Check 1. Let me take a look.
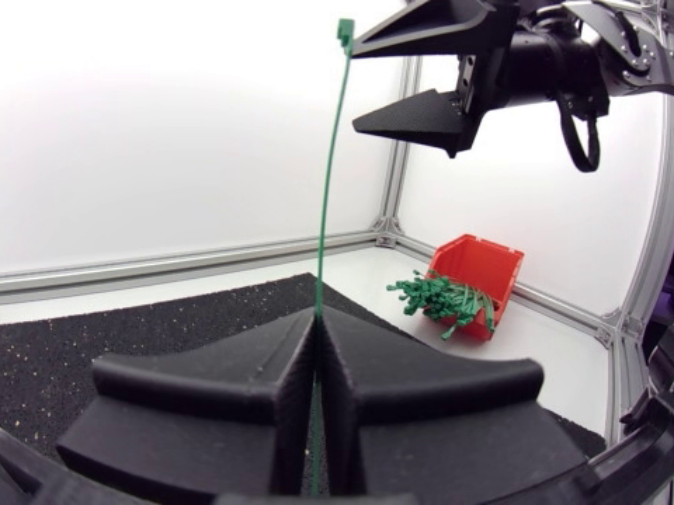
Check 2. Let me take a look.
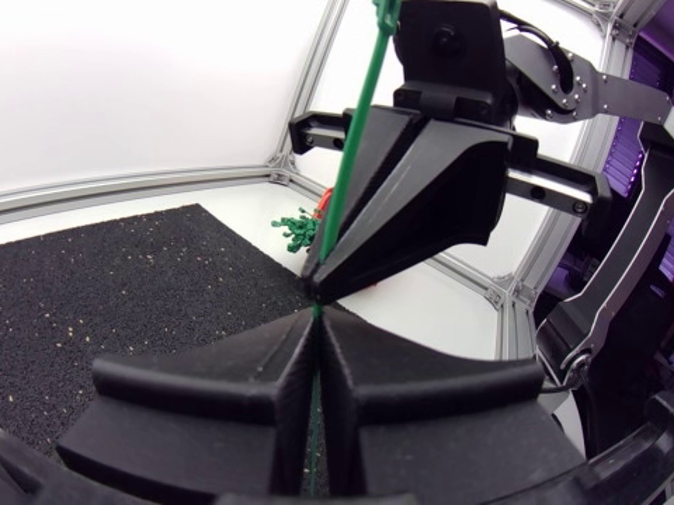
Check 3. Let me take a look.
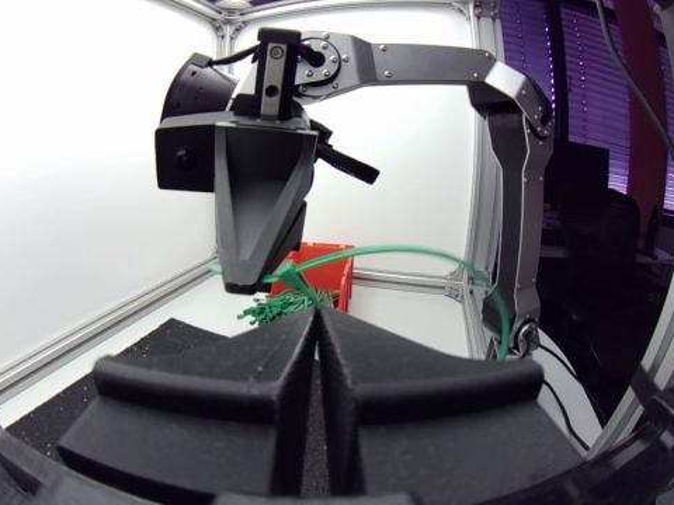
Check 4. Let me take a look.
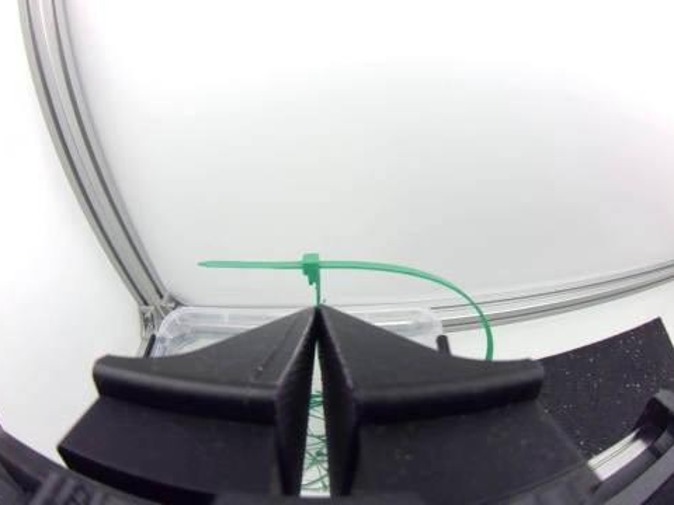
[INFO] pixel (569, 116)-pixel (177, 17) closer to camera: Pixel (177, 17)
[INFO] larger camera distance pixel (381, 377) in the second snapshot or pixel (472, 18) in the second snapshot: Pixel (472, 18) in the second snapshot
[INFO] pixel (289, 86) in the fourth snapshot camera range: 27.2 centimeters
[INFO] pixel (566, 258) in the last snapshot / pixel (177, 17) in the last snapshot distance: 63.8 centimeters
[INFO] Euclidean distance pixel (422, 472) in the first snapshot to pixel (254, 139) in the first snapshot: 61.9 centimeters
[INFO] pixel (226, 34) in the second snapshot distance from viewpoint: 51.6 centimeters
